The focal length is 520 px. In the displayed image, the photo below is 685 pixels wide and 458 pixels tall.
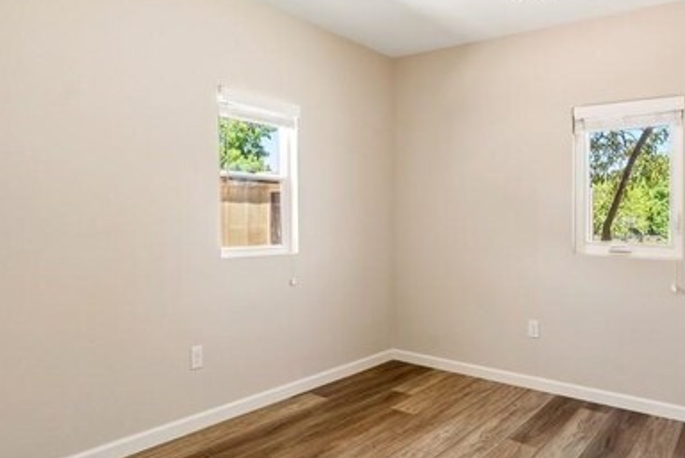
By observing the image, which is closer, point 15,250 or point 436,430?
point 15,250

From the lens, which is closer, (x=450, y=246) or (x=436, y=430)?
(x=436, y=430)

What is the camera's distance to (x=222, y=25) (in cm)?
309

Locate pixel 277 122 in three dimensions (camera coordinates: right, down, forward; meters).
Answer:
(-0.43, -0.70, 3.46)

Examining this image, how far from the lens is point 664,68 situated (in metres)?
3.18

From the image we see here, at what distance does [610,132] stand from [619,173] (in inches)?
10.9

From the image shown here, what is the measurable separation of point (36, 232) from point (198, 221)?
849 mm

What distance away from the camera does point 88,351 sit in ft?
8.16

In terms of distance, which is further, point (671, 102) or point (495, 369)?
point (495, 369)

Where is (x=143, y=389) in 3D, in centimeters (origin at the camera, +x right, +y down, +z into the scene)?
(-104, 84, 271)

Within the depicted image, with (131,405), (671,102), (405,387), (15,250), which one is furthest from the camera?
(405,387)

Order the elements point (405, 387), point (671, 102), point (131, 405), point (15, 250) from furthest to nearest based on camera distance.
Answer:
point (405, 387) → point (671, 102) → point (131, 405) → point (15, 250)

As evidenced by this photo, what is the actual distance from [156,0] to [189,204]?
1.07 m

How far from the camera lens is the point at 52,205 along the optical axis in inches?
93.5

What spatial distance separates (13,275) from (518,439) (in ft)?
8.68

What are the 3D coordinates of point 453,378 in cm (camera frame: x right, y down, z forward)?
(85, 115, 394)

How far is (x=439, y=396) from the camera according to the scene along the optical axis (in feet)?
11.6

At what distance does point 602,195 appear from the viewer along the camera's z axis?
11.5ft

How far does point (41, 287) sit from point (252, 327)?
50.2 inches

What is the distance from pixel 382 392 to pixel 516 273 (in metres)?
1.30

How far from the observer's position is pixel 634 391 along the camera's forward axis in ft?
10.8

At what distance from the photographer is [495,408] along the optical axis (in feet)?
10.8

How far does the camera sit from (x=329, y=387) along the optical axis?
3.73 meters
